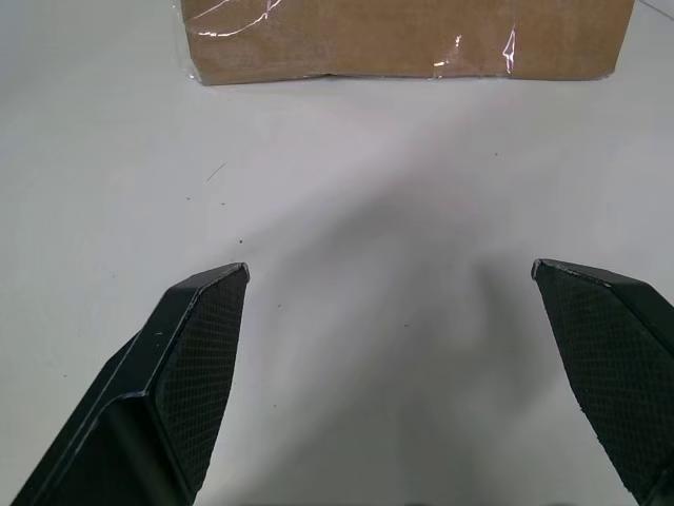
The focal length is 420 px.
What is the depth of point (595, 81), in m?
0.212
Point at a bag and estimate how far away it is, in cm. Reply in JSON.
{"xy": [404, 39], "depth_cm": 19.0}
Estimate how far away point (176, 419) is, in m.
0.063
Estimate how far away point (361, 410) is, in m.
0.133
